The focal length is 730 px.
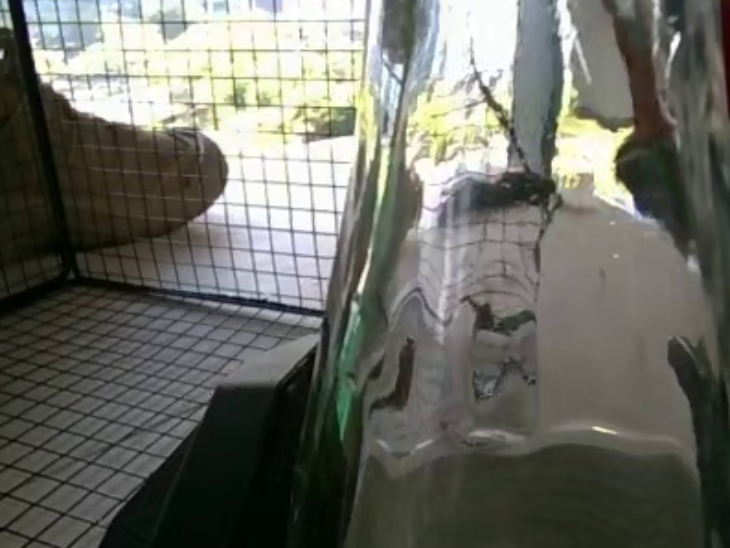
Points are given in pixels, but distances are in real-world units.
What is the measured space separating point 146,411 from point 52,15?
236mm

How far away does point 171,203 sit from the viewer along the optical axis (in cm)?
48.3

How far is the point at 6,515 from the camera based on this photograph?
0.230 meters

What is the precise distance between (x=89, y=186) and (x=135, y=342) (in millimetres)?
134

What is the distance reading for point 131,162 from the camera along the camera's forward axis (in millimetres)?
459

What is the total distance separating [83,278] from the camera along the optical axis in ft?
1.372

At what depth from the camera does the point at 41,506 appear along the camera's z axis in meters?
0.234

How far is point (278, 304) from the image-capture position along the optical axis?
0.389 meters

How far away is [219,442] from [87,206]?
404 millimetres

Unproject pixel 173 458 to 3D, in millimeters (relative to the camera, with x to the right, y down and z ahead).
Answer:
(-18, 17, 70)

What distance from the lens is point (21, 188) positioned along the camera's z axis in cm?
41.3

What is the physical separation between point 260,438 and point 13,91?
401 millimetres

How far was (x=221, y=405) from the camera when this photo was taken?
2.86 inches

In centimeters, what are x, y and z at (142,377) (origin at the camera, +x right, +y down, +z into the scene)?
(-9.3, 4.4, 31.6)

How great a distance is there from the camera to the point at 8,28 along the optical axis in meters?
0.404

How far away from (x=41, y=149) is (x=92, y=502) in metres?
0.251

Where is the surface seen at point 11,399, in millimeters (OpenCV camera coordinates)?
(-138, 50, 298)
